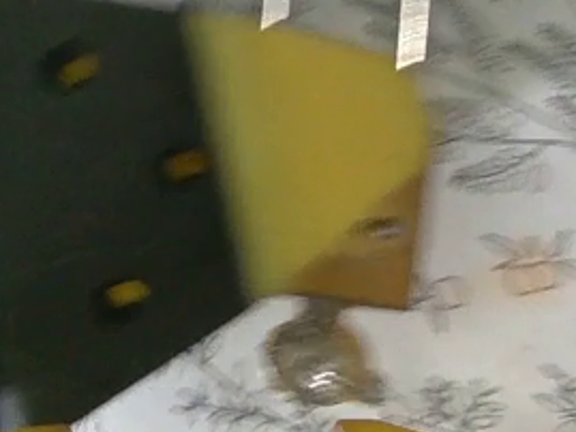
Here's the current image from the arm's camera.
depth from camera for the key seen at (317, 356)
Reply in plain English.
The distance from the camera to the key seen at (317, 356) is 0.16 metres.
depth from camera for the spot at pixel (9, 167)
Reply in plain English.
The distance from the camera to the spot at pixel (9, 167) is 0.10 metres.
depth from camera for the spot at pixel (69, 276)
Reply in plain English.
The distance from the camera to the spot at pixel (69, 276) is 0.10 metres.
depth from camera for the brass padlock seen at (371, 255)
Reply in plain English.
The distance from the camera to the brass padlock seen at (371, 255) is 0.12 metres.
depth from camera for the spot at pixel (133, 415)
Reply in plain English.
The distance from the camera to the spot at pixel (133, 415) is 0.17 metres.
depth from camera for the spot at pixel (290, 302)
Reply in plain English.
The distance from the camera to the spot at pixel (290, 302) is 0.17 metres.
